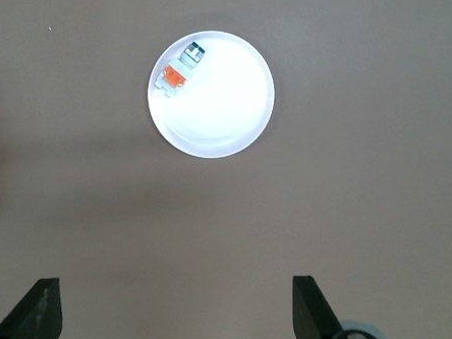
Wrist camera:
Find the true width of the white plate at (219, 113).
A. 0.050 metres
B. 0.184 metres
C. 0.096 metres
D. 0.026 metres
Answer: B
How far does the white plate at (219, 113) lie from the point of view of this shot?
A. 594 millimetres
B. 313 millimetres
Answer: A
